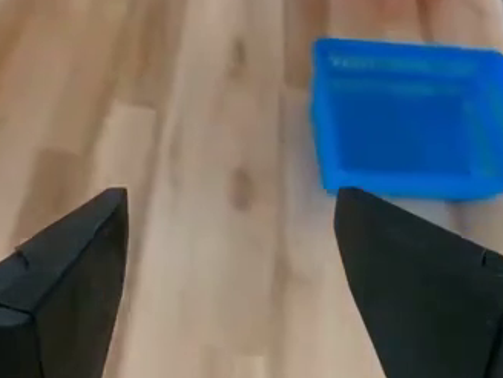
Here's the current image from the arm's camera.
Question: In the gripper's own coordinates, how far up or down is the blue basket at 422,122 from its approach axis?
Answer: You'd move 3.2 inches down.

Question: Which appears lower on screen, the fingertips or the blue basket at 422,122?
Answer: In the camera image, the fingertips appear lower than the blue basket at 422,122.

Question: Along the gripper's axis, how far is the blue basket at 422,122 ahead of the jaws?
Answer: 11.4 inches ahead.

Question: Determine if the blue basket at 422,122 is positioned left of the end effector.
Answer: No.

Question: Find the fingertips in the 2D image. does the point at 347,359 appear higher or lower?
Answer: The point at 347,359 is lower in the 2D image.

